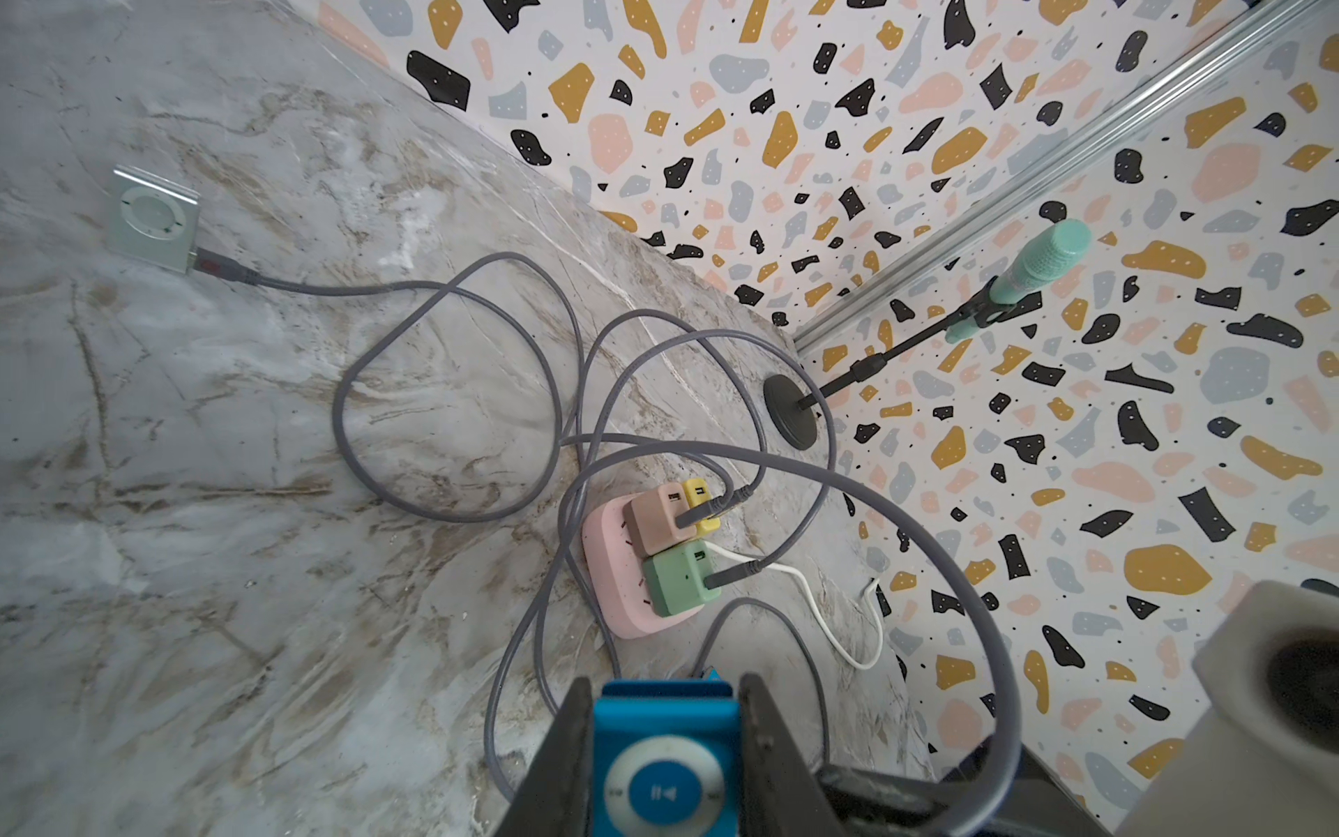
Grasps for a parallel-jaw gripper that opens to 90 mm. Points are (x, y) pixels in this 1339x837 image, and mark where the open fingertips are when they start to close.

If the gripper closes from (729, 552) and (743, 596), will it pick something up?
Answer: Yes

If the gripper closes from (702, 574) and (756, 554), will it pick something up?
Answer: Yes

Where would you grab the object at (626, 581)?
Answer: [[670, 479], [719, 534]]

